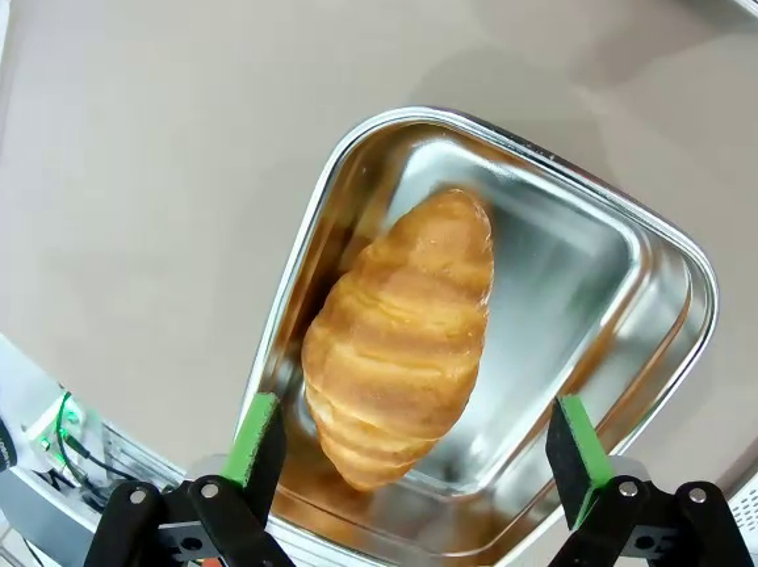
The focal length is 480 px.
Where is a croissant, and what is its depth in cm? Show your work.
Position in the image: (400, 331)
Endpoints: (329, 292), (476, 379)
Size in pixels = sqrt((476 - 329)^2 + (379 - 292)^2) = 171 px
True size: about 6.3 cm
Distance from the camera = focal length * true size / size in pixels = 480 * 6.3 / 171 = 17.7 cm
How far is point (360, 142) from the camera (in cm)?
12.3
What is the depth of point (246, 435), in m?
0.107
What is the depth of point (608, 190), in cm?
11.6
